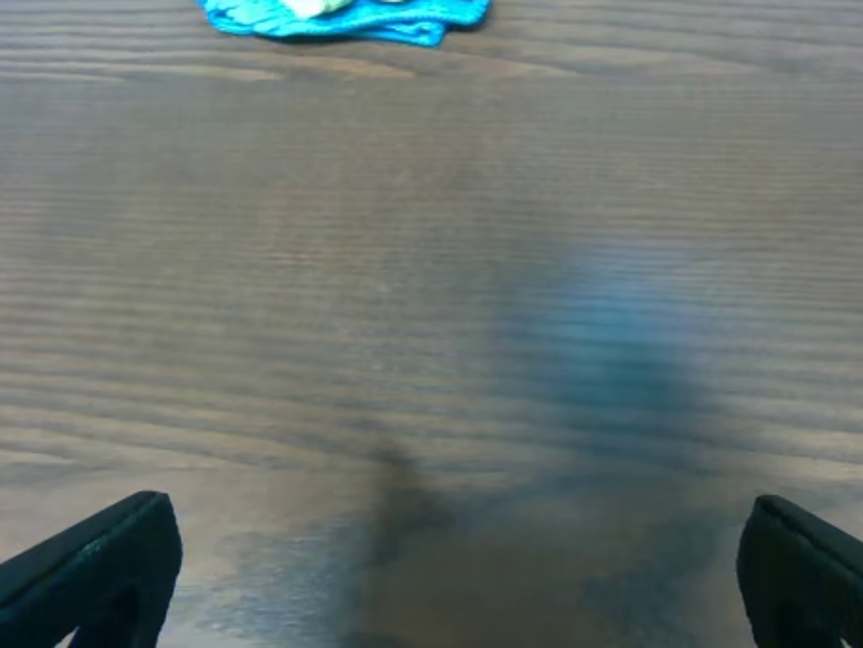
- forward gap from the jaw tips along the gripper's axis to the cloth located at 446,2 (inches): 9.4
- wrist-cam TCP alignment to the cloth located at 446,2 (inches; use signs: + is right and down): [-0.1, -3.0]
